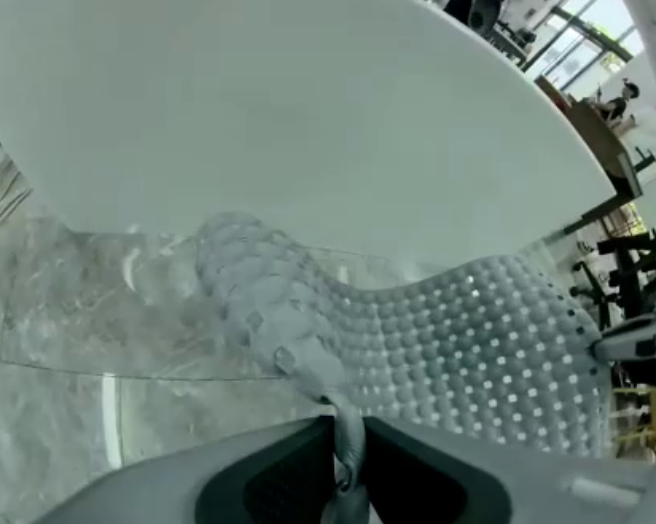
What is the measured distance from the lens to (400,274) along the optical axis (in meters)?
0.745

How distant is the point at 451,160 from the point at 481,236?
0.352m

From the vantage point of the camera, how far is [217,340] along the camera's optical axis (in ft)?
1.646

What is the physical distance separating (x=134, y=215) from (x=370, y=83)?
0.558 meters

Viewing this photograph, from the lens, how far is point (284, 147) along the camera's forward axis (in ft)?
1.304

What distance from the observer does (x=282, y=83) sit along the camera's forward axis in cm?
29.8

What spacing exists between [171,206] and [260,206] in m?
0.200

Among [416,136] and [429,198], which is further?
[429,198]

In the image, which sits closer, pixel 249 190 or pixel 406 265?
pixel 249 190

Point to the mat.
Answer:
[475, 352]

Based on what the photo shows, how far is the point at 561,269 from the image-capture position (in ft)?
4.146

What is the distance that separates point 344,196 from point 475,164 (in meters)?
0.274

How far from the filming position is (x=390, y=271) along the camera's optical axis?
0.739 m

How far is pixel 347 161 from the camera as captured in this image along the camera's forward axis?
43.1 cm

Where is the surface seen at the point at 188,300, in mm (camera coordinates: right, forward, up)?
(-325, 517, -81)

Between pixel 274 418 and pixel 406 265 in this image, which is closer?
pixel 274 418

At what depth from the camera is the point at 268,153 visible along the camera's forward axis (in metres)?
0.407

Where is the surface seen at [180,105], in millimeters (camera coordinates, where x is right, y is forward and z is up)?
(-214, 301, 233)
